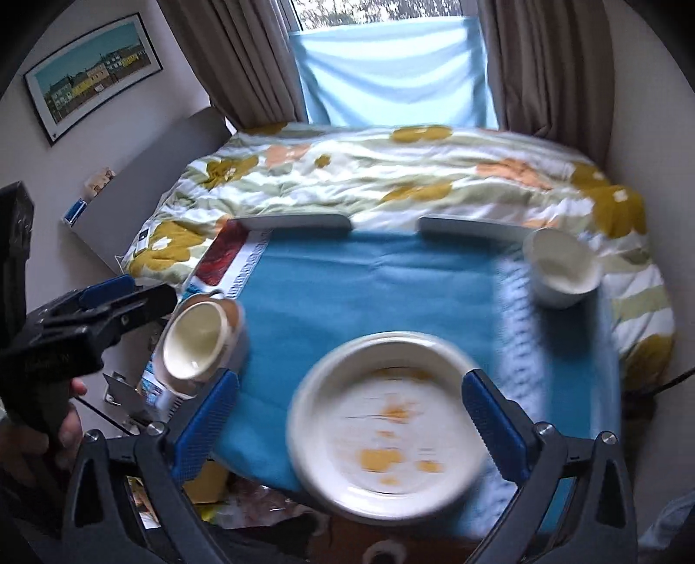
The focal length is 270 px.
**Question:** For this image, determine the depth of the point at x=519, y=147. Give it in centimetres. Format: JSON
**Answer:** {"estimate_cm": 76.4}

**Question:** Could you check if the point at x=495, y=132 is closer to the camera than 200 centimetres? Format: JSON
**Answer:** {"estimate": true}

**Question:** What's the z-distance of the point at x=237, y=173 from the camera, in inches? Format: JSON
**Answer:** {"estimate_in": 41.1}

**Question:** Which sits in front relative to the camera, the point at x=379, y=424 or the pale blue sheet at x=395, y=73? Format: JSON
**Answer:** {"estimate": "point at x=379, y=424"}

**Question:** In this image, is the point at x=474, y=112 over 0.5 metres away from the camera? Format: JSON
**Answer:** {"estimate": true}

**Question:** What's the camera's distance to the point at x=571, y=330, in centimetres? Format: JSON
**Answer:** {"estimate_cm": 25.5}

